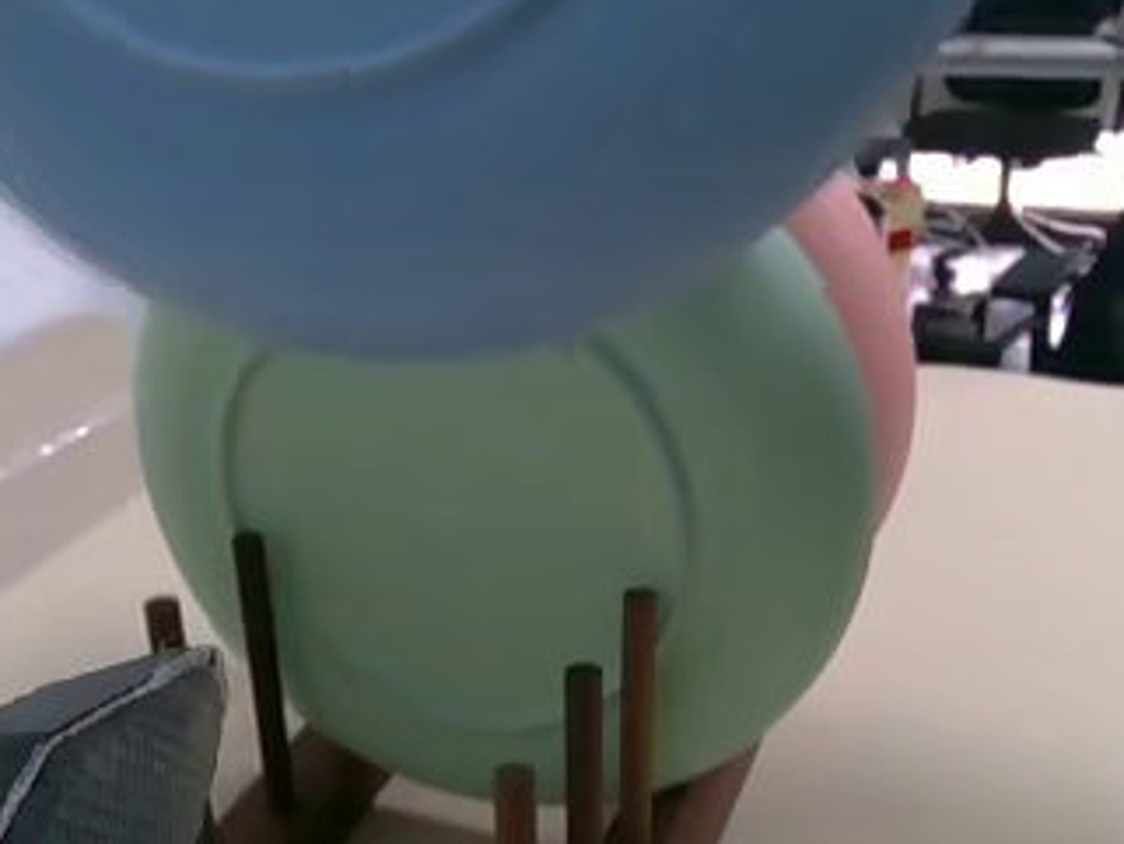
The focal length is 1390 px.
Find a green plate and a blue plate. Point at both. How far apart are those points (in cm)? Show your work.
Green plate: at (460, 516), depth ~ 31.8 cm
Blue plate: at (509, 33), depth ~ 16.4 cm
Offset across the image ~ 5.4 cm
Depth offset = 31.8 - 16.4 = 15.4 cm
Straight-line distance = sqrt(offset across the image**2 + depth offset**2) = sqrt(5.4**2 + 15.4**2) = 16.3 cm
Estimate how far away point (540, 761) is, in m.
0.34
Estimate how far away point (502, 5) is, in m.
0.16
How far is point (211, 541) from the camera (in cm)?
34.4
